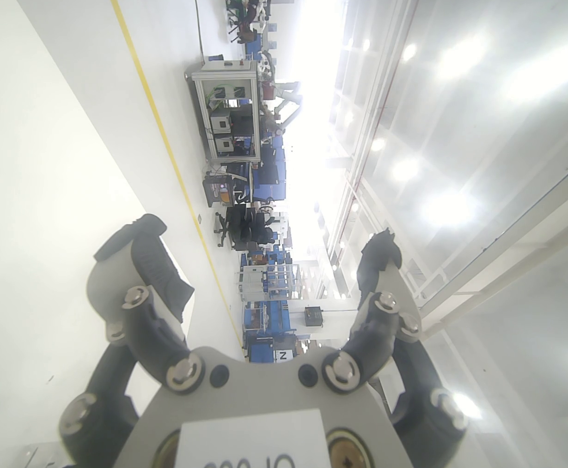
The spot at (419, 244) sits 16.9 feet from the camera.
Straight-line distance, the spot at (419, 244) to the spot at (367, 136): 11.1 feet.
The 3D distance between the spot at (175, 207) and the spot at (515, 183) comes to 15.5 feet.
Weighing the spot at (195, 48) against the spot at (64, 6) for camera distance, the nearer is the spot at (64, 6).
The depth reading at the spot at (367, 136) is 20.4 feet.
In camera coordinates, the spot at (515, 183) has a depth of 10.8 feet.
